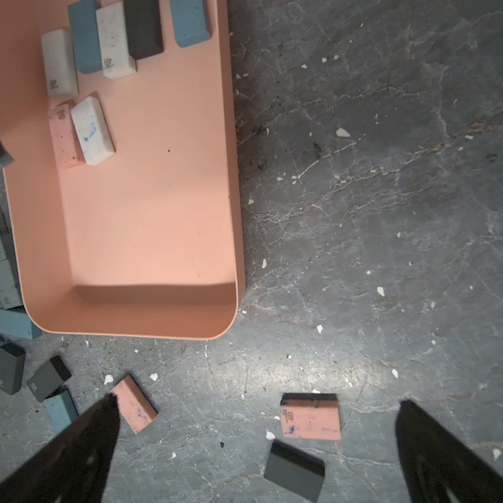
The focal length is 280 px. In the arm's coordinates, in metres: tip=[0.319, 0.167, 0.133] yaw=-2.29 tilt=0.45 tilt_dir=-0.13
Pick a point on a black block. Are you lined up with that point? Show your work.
Black block: at (295, 470)
Where the gripper would land: (305, 307)
Offset right in the image: about -0.005 m
Offset up in the image: about -0.122 m
Image right, in the arm's axes = (cos(yaw), sin(yaw)) = (cos(-2.29), sin(-2.29)) = (-0.659, -0.752)
Image up, in the arm's axes = (-sin(yaw), cos(yaw)) = (0.752, -0.659)
Move = offset right * image right + offset up * image up = -0.005 * (-0.659, -0.752) + (-0.122) * (0.752, -0.659) = (-0.088, 0.084) m
Goal = tip + move = (0.319, 0.167) + (-0.088, 0.084) = (0.231, 0.251) m
Distance to move = sqrt((-0.088)^2 + 0.084^2) = 0.122 m
Lined up (within 0.02 m)? 0.122 >= 0.02, so no
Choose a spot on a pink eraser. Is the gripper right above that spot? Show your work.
Pink eraser: at (136, 409)
Where the gripper would land: (305, 307)
Offset right in the image: about -0.149 m
Offset up in the image: about -0.099 m
Image right, in the arm's axes = (cos(yaw), sin(yaw)) = (cos(-2.29), sin(-2.29)) = (-0.659, -0.752)
Image up, in the arm's axes = (-sin(yaw), cos(yaw)) = (0.752, -0.659)
Move = offset right * image right + offset up * image up = -0.149 * (-0.659, -0.752) + (-0.099) * (0.752, -0.659) = (0.024, 0.177) m
Goal = tip + move = (0.319, 0.167) + (0.024, 0.177) = (0.343, 0.344) m
Distance to move = sqrt(0.024^2 + 0.177^2) = 0.179 m
Lined up (within 0.02 m)? 0.179 >= 0.02, so no
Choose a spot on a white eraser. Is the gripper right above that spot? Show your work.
White eraser: at (55, 40)
Where the gripper would land: (305, 307)
Offset right in the image: about -0.209 m
Offset up in the image: about 0.199 m
Image right, in the arm's axes = (cos(yaw), sin(yaw)) = (cos(-2.29), sin(-2.29)) = (-0.659, -0.752)
Image up, in the arm's axes = (-sin(yaw), cos(yaw)) = (0.752, -0.659)
Move = offset right * image right + offset up * image up = -0.209 * (-0.659, -0.752) + 0.199 * (0.752, -0.659) = (0.287, 0.026) m
Goal = tip + move = (0.319, 0.167) + (0.287, 0.026) = (0.606, 0.193) m
Distance to move = sqrt(0.287^2 + 0.026^2) = 0.288 m
Lined up (within 0.02 m)? 0.288 >= 0.02, so no
